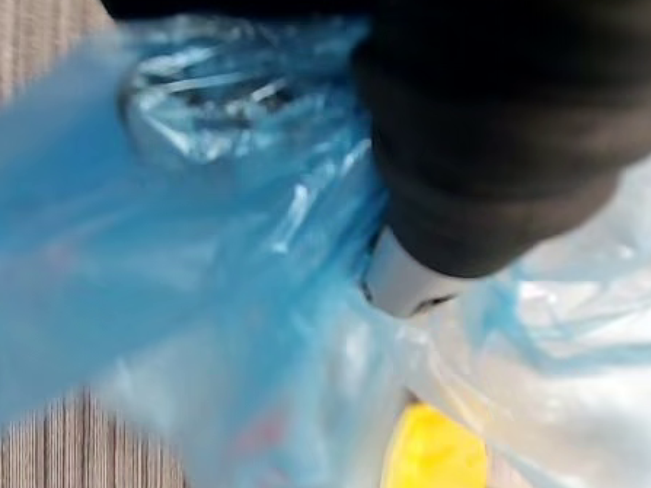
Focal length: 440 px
point [61, 88] camera depth ... 0.09 m
point [21, 156] camera depth ... 0.10 m
point-to-point distance point [128, 179]–point [137, 72] ... 0.02 m
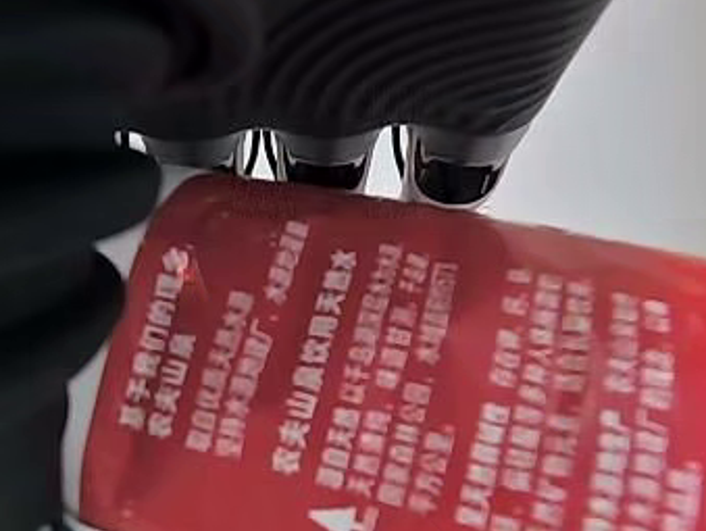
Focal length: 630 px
the label at pixel [463, 486] camera depth ... 0.07 m
point [255, 338] camera depth ... 0.07 m
point-to-point distance the label at pixel [463, 486]–point [242, 42] ... 0.05 m
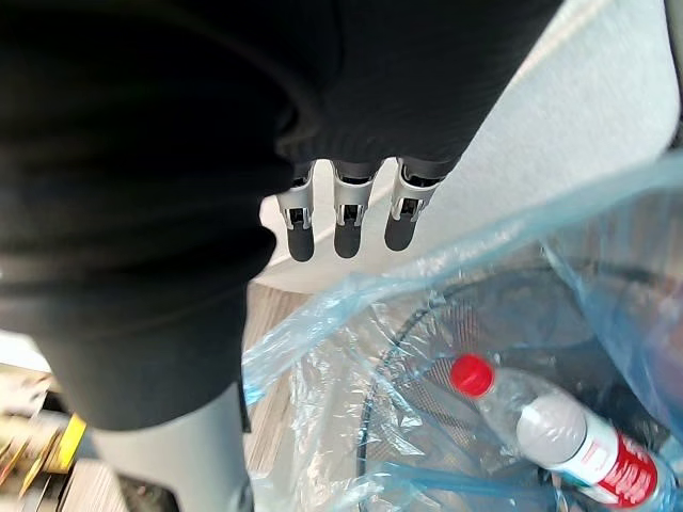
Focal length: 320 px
point [75, 290] camera depth ... 0.05 m
point [634, 61] camera depth ... 0.18 m
point-to-point distance point [75, 290]–point [392, 138] ... 0.07 m
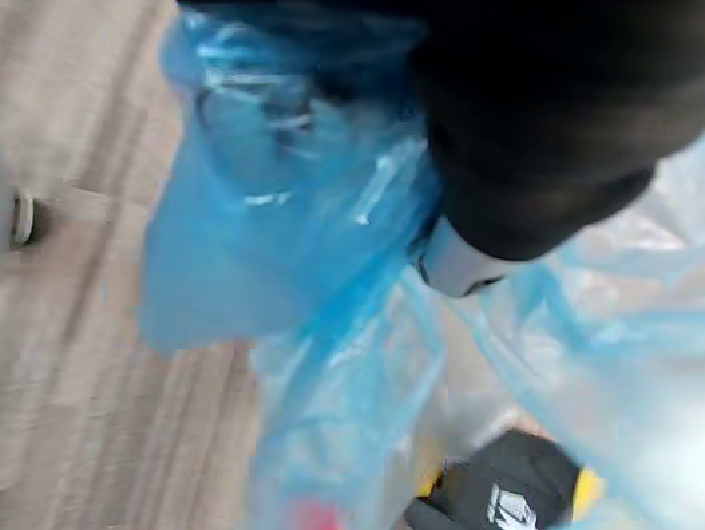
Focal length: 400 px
point [199, 63] camera depth ... 0.09 m
point [71, 426] camera depth ... 0.55 m
point-to-point distance point [110, 474]–point [228, 70] ... 0.68 m
